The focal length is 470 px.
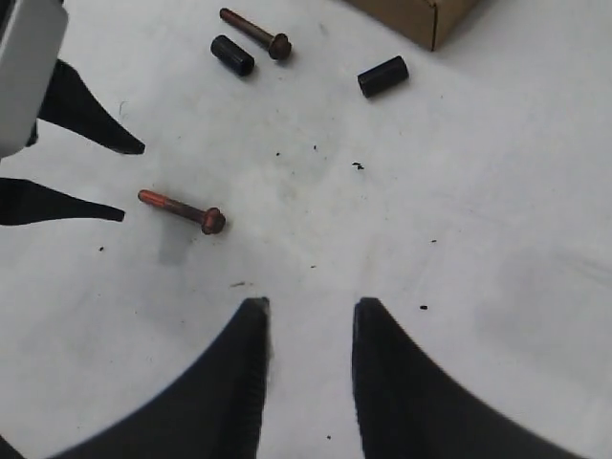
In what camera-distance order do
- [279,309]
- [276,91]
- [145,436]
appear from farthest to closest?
1. [276,91]
2. [279,309]
3. [145,436]

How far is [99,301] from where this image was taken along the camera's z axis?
35.1cm

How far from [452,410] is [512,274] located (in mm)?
254

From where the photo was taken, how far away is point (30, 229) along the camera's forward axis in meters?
0.38

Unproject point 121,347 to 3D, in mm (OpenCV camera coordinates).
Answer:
(-135, 99, 338)

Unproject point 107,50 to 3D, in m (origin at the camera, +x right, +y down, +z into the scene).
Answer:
(-0.176, -0.138, 0.411)

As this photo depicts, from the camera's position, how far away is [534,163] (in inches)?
12.49

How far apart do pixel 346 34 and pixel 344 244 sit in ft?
0.55

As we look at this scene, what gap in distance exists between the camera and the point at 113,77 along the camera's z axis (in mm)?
402

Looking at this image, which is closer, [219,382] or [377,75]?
[219,382]

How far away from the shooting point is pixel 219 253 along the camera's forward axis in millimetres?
343

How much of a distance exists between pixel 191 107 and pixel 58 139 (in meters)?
0.12

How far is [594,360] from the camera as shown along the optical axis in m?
0.28

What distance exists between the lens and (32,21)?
0.508ft

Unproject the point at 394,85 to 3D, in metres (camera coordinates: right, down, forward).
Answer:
(0.063, -0.092, 0.350)

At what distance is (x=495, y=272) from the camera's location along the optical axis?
30.4 centimetres

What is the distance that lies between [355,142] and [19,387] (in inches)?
11.96

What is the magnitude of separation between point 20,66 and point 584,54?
0.34 metres

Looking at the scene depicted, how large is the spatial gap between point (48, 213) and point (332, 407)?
20.1 centimetres

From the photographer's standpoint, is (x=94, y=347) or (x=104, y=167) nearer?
(x=94, y=347)

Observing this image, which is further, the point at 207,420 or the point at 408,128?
the point at 408,128

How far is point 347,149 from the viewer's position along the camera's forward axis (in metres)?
0.34

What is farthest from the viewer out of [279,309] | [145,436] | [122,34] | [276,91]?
[122,34]
